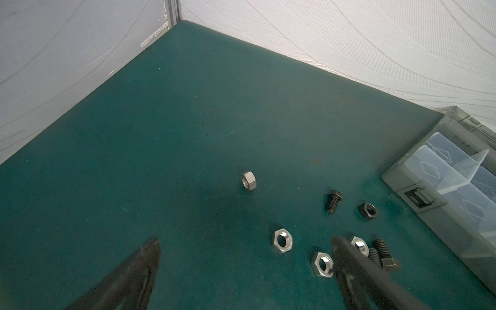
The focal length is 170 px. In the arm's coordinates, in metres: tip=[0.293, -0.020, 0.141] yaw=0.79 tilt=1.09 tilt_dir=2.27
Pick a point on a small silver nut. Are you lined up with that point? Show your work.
Small silver nut: pixel (283, 233)
Spot straight below the gripper: (223, 267)
Offset right in the picture ≈ 0.073 m
Offset up in the picture ≈ 0.034 m
Picture right, in the arm's axes = (cos(yaw), sin(yaw)) = (cos(0.79), sin(0.79)) = (0.704, 0.710)
Picture up, in the arm's axes = (-sin(yaw), cos(yaw)) = (-0.710, 0.704)
Move = offset right × picture right + offset up × picture up = 0.073 × (0.704, 0.710) + 0.034 × (-0.710, 0.704) = (0.027, 0.076) m
Goal = tip + move = (0.293, -0.020) + (0.027, 0.076) = (0.320, 0.056) m
Length of the move = √(0.027² + 0.076²) = 0.081 m
Lined up (within 0.02 m)? 0.081 ≥ 0.02, so no
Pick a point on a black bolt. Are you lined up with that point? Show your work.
Black bolt: pixel (334, 195)
Spot straight below the gripper: (223, 267)
Offset right in the picture ≈ 0.160 m
Offset up in the picture ≈ 0.086 m
Picture right, in the arm's axes = (cos(yaw), sin(yaw)) = (cos(0.79), sin(0.79)) = (0.704, 0.710)
Picture up, in the arm's axes = (-sin(yaw), cos(yaw)) = (-0.710, 0.704)
Move = offset right × picture right + offset up × picture up = 0.160 × (0.704, 0.710) + 0.086 × (-0.710, 0.704) = (0.052, 0.174) m
Goal = tip + move = (0.293, -0.020) + (0.052, 0.174) = (0.345, 0.154) m
Length of the move = √(0.052² + 0.174²) = 0.182 m
Lined up (within 0.02 m)? 0.182 ≥ 0.02, so no
